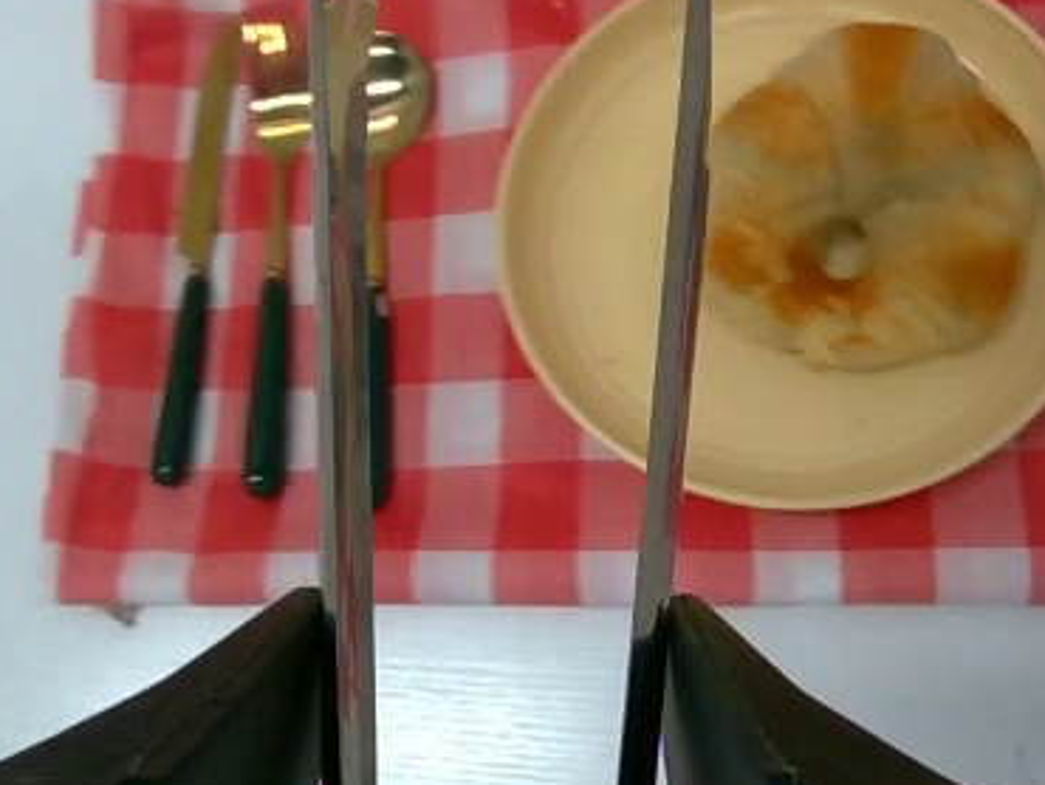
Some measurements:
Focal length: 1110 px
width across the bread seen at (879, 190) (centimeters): 10.3
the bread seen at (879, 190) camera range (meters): 0.351
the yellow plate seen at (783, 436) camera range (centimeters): 36.7
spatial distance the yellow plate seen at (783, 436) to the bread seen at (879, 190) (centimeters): 8.4
